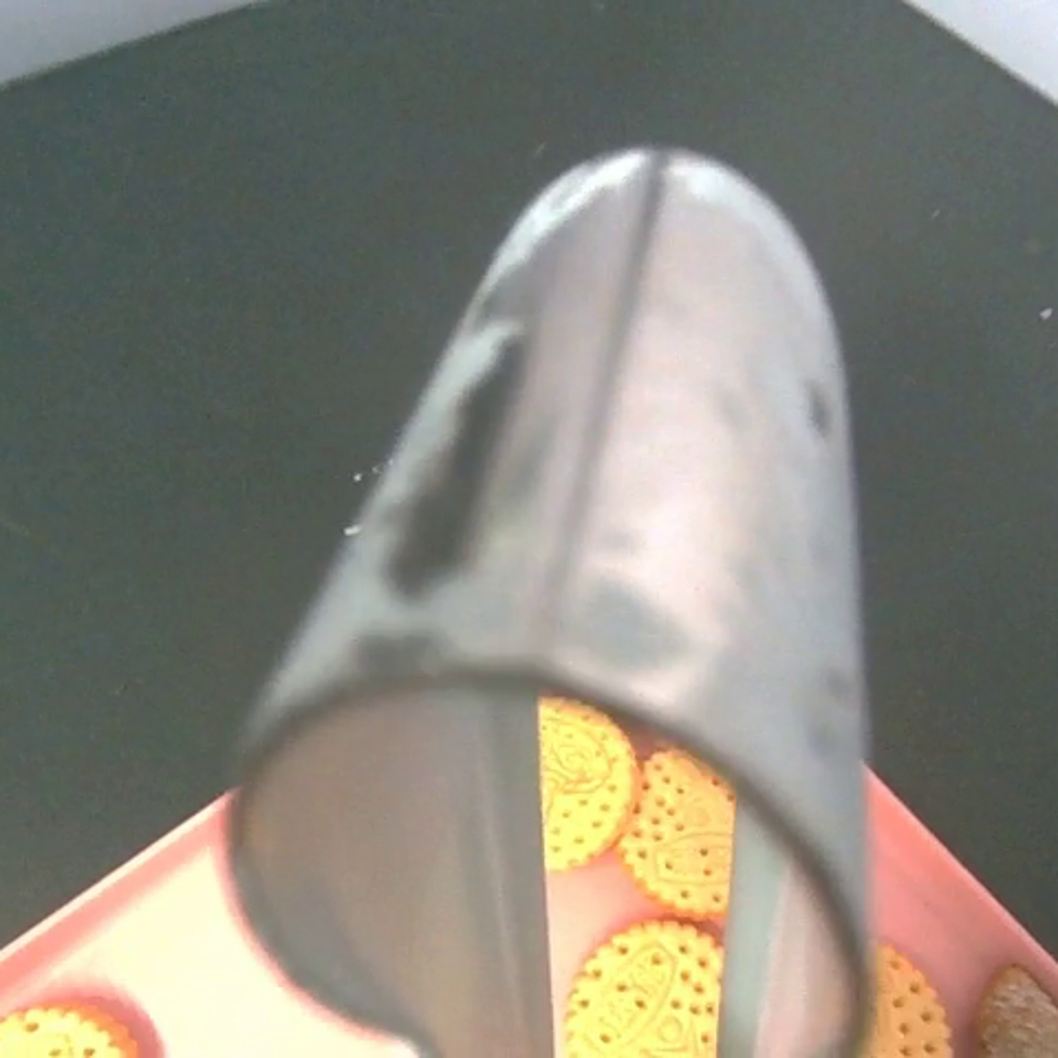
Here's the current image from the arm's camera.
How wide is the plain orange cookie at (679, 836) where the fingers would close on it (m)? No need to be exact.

0.03 metres.

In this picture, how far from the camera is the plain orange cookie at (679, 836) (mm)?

256 millimetres.

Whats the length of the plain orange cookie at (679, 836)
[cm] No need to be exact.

4 centimetres.

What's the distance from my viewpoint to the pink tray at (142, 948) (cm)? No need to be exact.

24 centimetres.

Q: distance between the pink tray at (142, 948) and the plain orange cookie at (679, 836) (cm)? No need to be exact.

14 centimetres.

